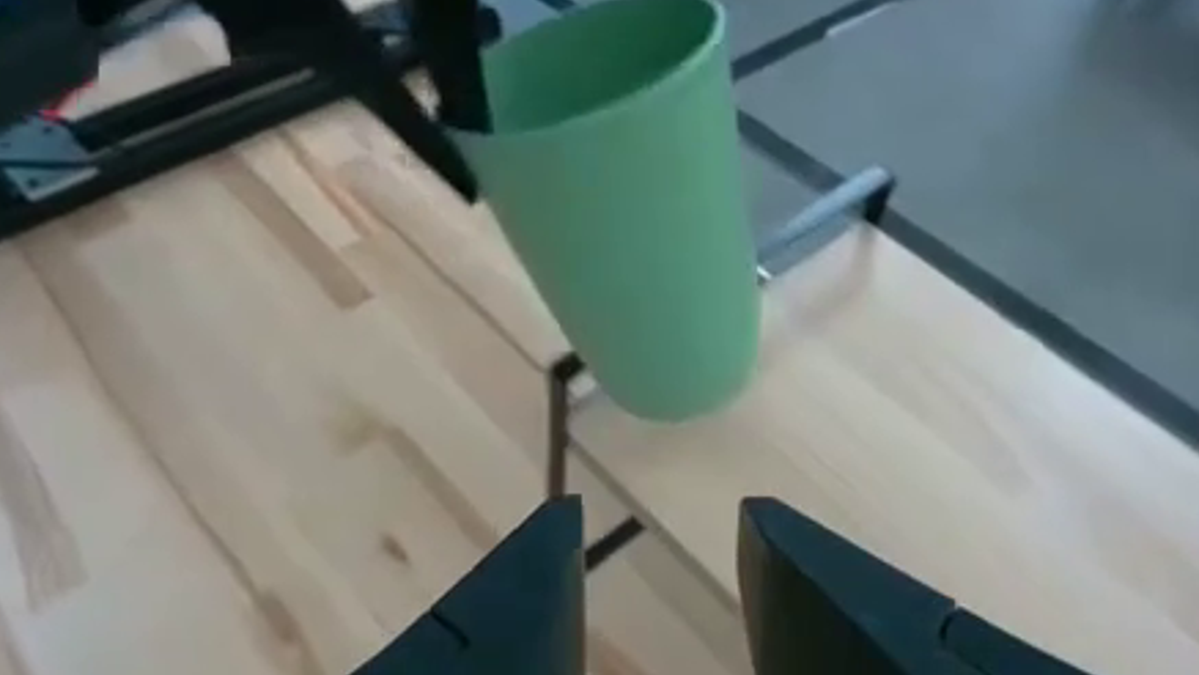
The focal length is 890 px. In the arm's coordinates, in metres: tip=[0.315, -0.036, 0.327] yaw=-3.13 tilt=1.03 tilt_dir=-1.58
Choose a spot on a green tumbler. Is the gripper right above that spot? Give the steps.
Green tumbler: at (607, 166)
Where the gripper would land: below the image
Gap right in the image ≈ -0.007 m
Gap up in the image ≈ 0.140 m
Image right, in the arm's axes = (cos(yaw), sin(yaw)) = (cos(-3.13), sin(-3.13)) = (-1.000, -0.012)
Image up, in the arm's axes = (-sin(yaw), cos(yaw)) = (0.012, -1.000)
Move = gap right × image right + gap up × image up = -0.007 × (-1.000, -0.012) + 0.140 × (0.012, -1.000) = (0.009, -0.140) m
New position = tip + move = (0.315, -0.036) + (0.009, -0.140) = (0.324, -0.176) m
Length of the move = √(0.009² + (-0.140)²) = 0.140 m
Lined up (within 0.02 m)? 0.140 ≥ 0.02, so no
